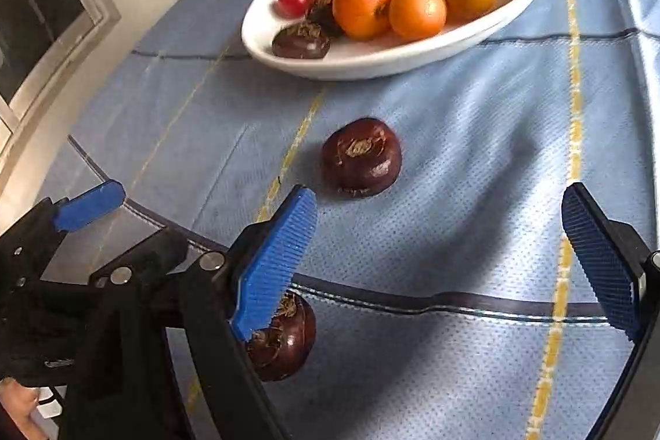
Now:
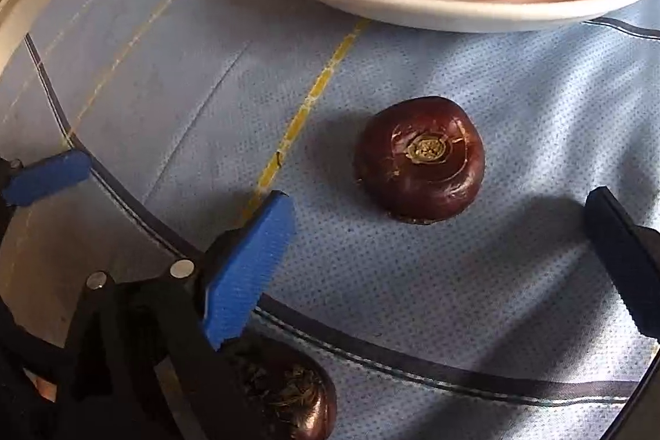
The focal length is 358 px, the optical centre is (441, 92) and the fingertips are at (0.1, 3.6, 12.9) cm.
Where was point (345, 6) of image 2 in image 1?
[309, 74]
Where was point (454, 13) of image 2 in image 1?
[380, 61]
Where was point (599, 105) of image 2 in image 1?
[494, 101]
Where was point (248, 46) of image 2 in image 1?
[254, 114]
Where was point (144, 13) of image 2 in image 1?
[174, 106]
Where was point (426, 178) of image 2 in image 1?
[360, 164]
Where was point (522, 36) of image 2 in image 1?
[436, 67]
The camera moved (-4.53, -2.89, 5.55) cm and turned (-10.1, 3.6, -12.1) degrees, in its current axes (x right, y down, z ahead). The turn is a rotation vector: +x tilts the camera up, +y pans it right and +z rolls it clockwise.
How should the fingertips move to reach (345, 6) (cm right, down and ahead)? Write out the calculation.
Same point in image 1: (309, 74)
Lens distortion: too large to triangulate
Depth by eye ≈ 13.1 cm
Right of the camera ≈ -3.7 cm
Down from the camera ≈ -3.3 cm
Offset = (right, down, depth) - fingertips = (-3.7, -3.3, 13.1) - (0.1, 3.6, 12.9) = (-3.8, -6.9, 0.2) cm
If I closed now, would that point be between the fingertips? no
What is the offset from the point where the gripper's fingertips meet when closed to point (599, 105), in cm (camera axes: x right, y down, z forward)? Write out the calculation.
Same point in image 1: (494, 101)
Lens distortion: too large to triangulate
Depth by eye ≈ 13.4 cm
Right of the camera ≈ 6.4 cm
Down from the camera ≈ 0.5 cm
Offset = (right, down, depth) - fingertips = (6.4, 0.5, 13.4) - (0.1, 3.6, 12.9) = (6.3, -3.1, 0.5) cm
If I closed now, would that point be between the fingertips? no
